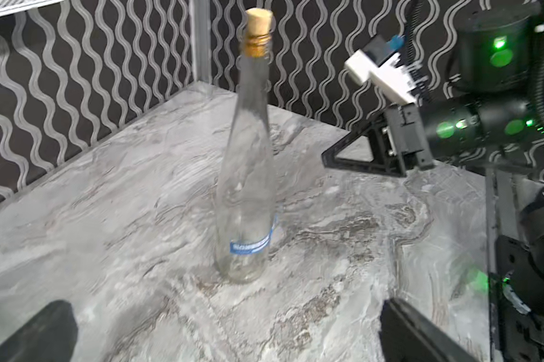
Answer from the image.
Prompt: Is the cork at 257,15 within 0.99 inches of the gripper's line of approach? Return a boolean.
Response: false

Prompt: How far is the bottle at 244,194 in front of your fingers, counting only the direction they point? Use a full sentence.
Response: Ignoring sideways offset, the bottle at 244,194 is ahead of the fingertips along the approach axis by 24 centimetres.

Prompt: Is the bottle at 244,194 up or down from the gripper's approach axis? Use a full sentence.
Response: For pointing at the bottle at 244,194, the required vertical shift in the gripper's frame is down.

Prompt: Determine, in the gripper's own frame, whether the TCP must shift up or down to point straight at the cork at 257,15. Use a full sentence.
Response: For pointing at the cork at 257,15, the required vertical shift in the gripper's own frame is up.

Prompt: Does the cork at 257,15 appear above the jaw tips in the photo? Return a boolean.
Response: True.

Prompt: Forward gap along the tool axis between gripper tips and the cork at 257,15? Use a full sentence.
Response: Depth-wise, along the approach, the cork at 257,15 lies in front of the fingers by 23 centimetres.

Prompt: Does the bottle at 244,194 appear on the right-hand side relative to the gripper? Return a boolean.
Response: true

